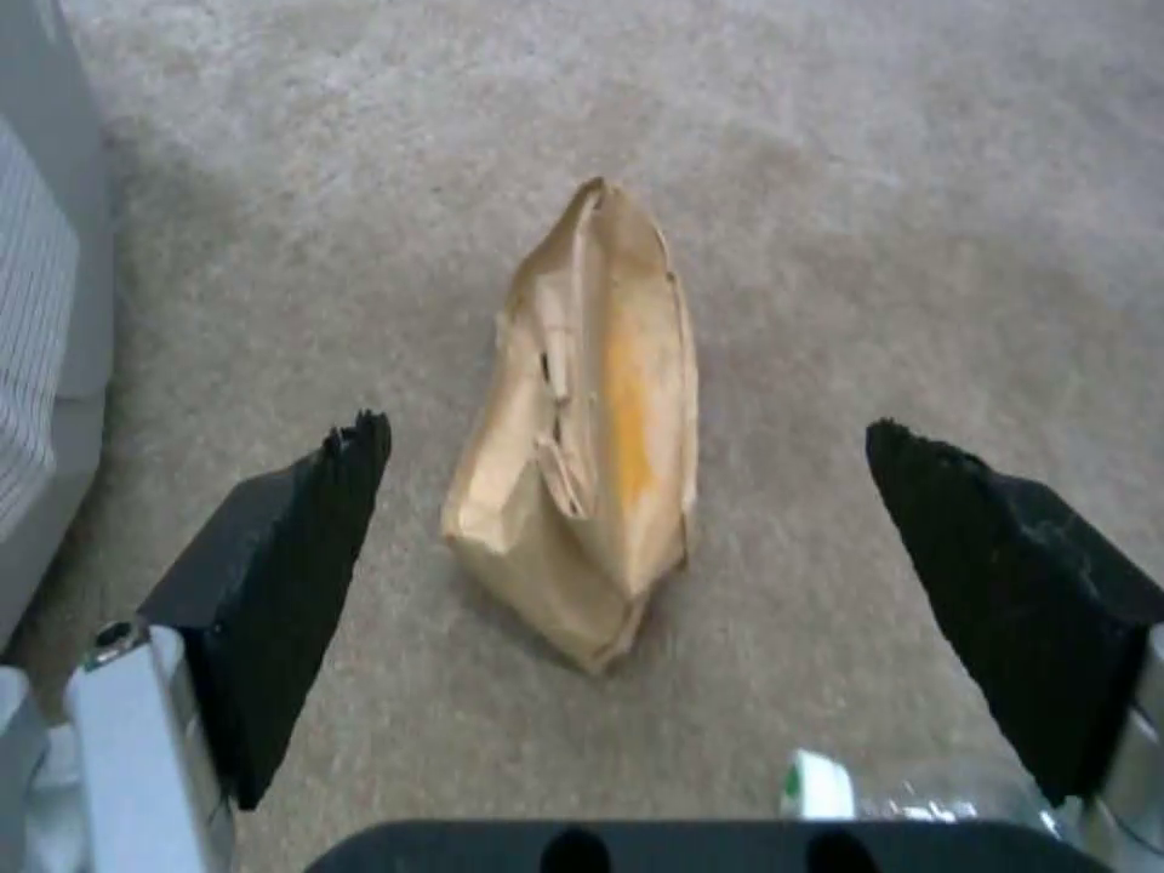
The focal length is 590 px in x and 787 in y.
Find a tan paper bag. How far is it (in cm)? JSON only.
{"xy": [589, 423], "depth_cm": 23.0}
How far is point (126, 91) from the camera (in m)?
0.336
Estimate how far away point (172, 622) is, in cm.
6.9
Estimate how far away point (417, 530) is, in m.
0.262
